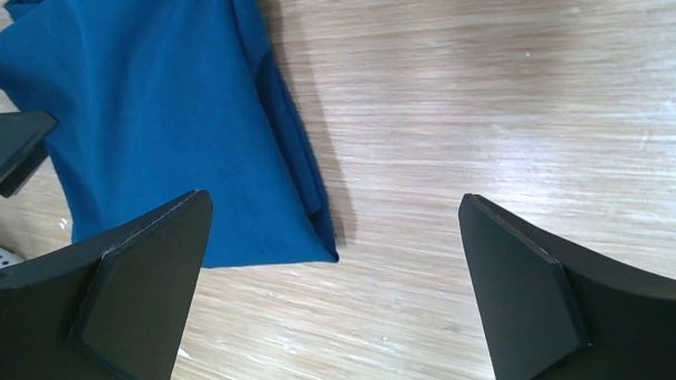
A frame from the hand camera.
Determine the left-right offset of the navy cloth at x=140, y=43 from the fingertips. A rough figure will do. left by 11 centimetres
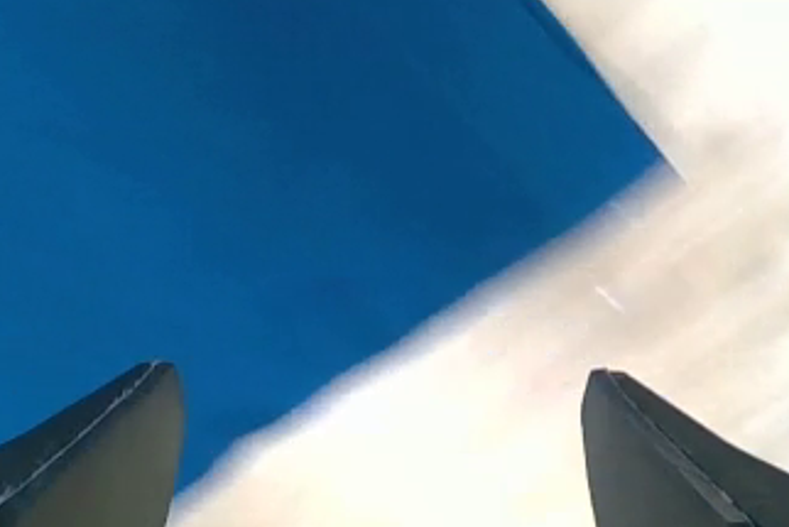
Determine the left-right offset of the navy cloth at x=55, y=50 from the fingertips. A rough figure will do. left by 7 centimetres
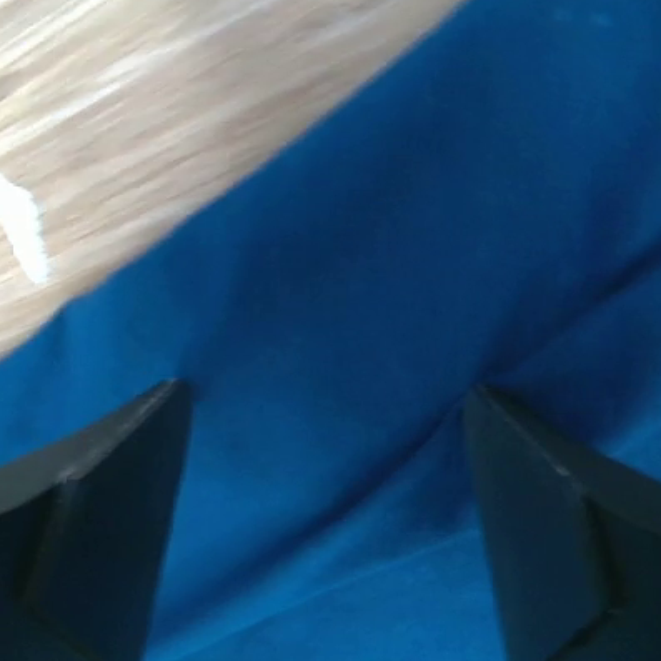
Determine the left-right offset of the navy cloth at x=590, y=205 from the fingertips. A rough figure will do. right by 5 centimetres
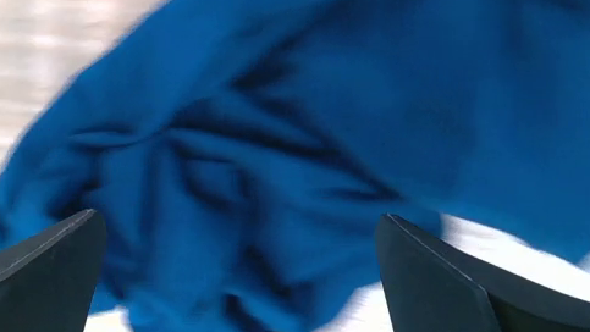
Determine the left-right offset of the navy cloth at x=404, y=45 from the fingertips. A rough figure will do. right by 7 centimetres
